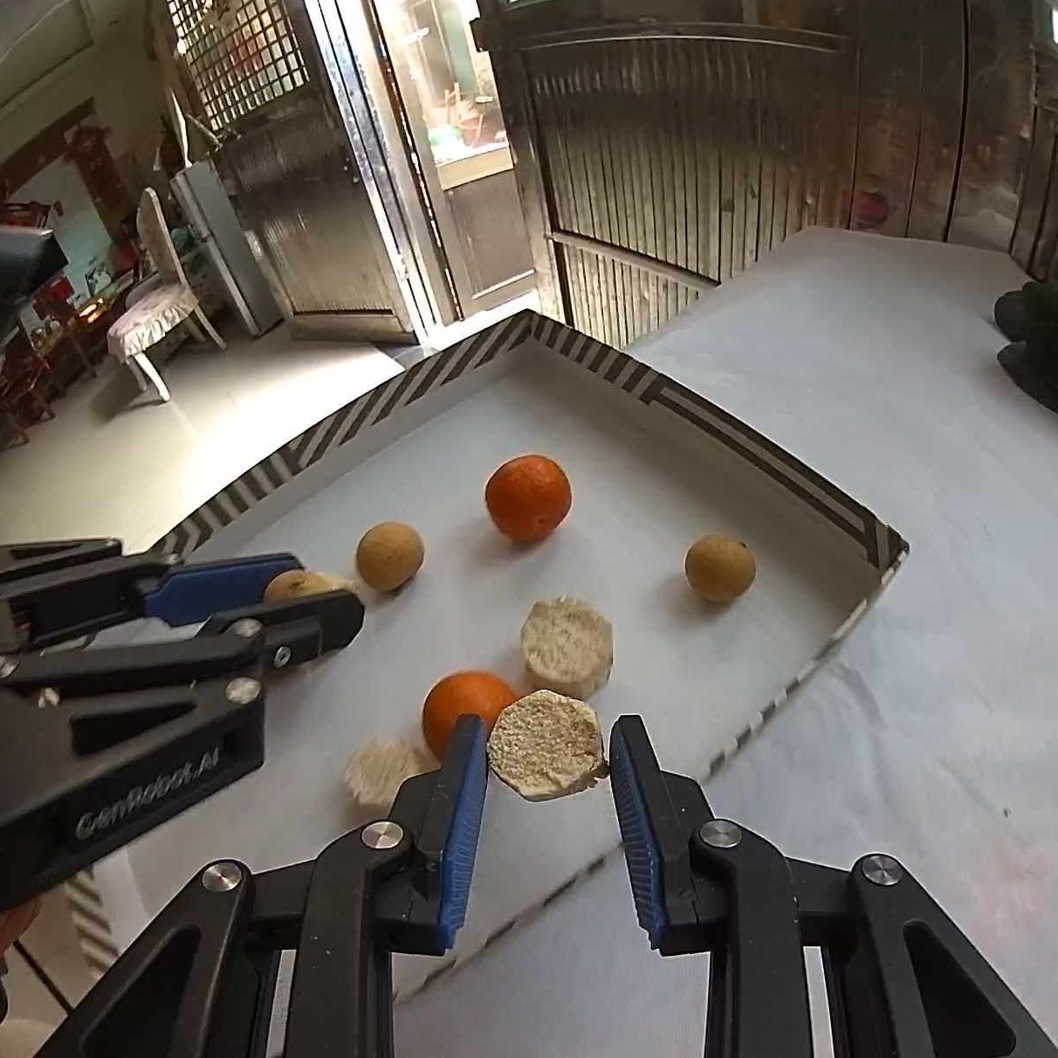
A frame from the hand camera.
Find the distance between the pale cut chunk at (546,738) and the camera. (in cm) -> Close to 11.6 cm.
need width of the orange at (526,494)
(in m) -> Somewhere near 0.033 m.
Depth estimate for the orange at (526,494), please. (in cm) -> It's 19.7 cm away.
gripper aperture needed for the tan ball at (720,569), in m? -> Close to 0.024 m.
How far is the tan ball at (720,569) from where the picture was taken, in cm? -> The camera is 17.6 cm from the tan ball at (720,569).
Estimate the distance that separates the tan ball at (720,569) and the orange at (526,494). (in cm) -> I get 7.5 cm.
